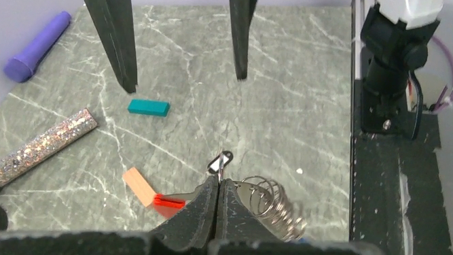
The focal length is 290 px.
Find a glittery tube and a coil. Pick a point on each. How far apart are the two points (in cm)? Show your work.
Glittery tube: pixel (3, 171), depth ≈ 47.4 cm
Coil: pixel (279, 213), depth ≈ 41.1 cm
Gap across the image ≈ 44.4 cm
Depth gap = 47.4 - 41.1 = 6.3 cm
Distance = √(gap across the image² + depth gap²) = √(44.4² + 6.3²) = 44.8 cm
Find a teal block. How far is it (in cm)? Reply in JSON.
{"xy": [145, 107], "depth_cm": 54.3}
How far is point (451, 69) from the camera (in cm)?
51.0
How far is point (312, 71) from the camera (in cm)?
55.3
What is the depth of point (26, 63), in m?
0.632
